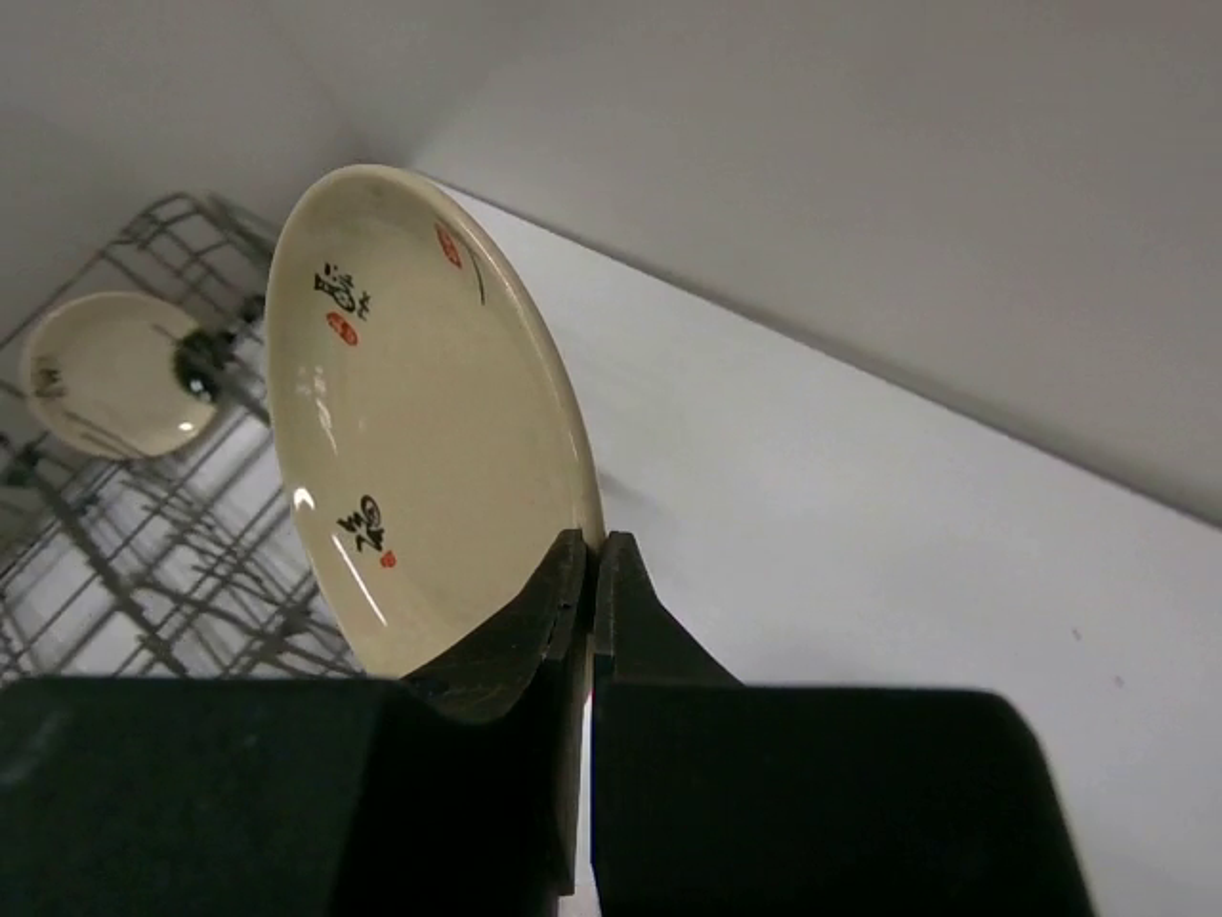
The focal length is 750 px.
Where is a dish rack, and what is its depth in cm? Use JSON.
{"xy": [163, 564], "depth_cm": 66.0}
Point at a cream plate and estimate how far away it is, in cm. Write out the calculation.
Position in the image: (100, 386)
Edge pixels: (97, 295), (130, 454)
Size in pixels = √((130 − 97)² + (454 − 295)²) = 162 px
True size ≈ 14.4 cm
Distance from the camera = focal length × true size / size in pixels = 750 × 14.4 / 162 = 66.7 cm
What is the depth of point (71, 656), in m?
0.631
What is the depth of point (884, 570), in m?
0.489
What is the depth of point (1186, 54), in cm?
26.3
